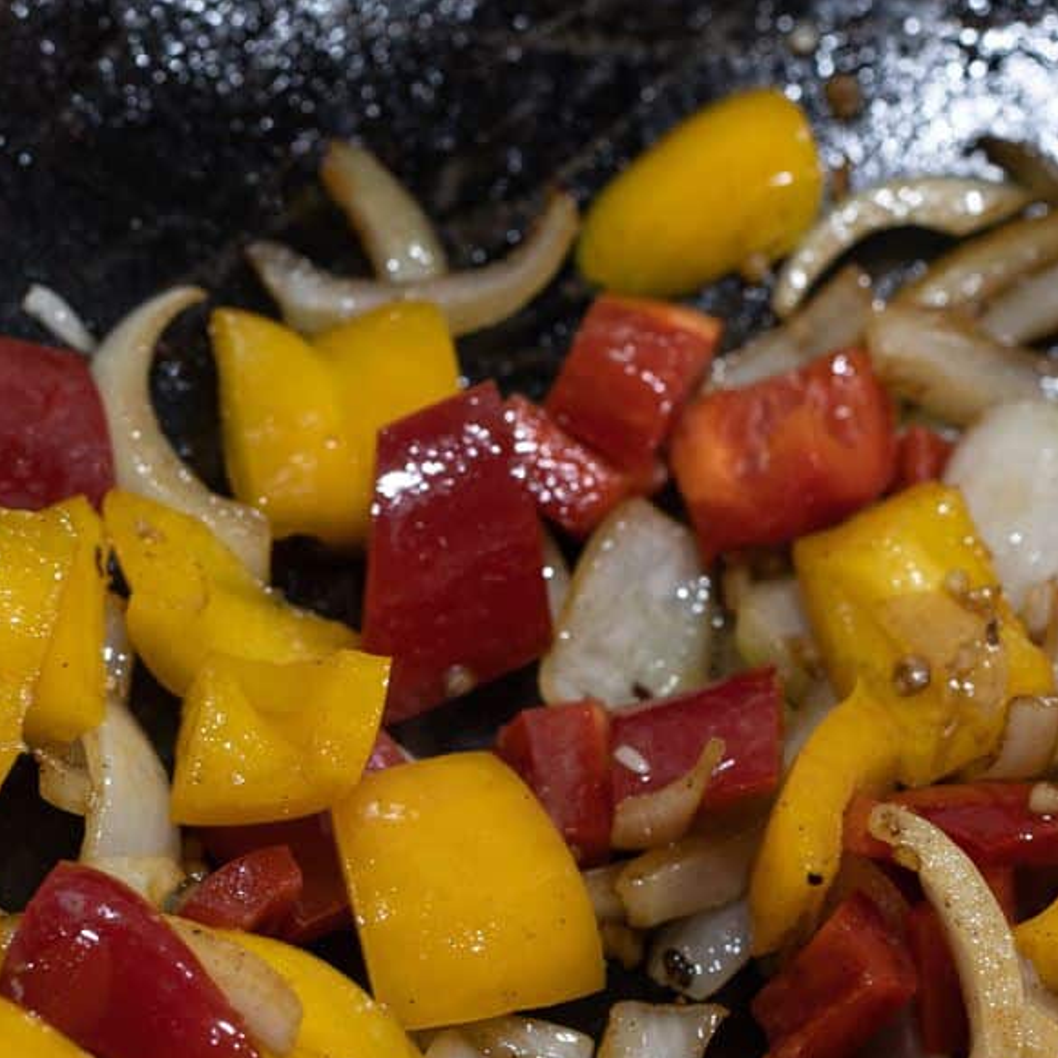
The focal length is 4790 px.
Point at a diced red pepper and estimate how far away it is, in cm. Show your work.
Pixel: (453, 553)
Opposite edges: (449, 697), (456, 393)
Apparent size = sqrt((456 - 449)^2 + (697 - 393)^2) = 304 px
Physical size ≈ 3.7 cm
Distance from the camera = focal length * physical size / apparent size = 4790 * 3.7 / 304 = 58.3 cm
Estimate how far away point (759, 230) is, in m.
0.625
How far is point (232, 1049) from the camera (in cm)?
52.0
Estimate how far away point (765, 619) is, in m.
0.590
